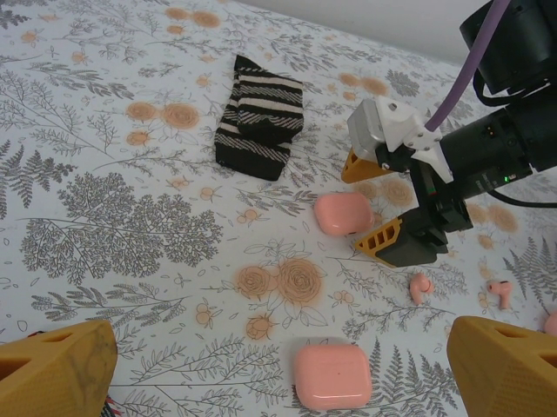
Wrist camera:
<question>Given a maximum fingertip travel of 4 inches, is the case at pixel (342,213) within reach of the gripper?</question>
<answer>no</answer>
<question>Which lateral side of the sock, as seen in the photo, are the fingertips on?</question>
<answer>right</answer>
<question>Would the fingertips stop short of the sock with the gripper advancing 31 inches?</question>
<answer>no</answer>
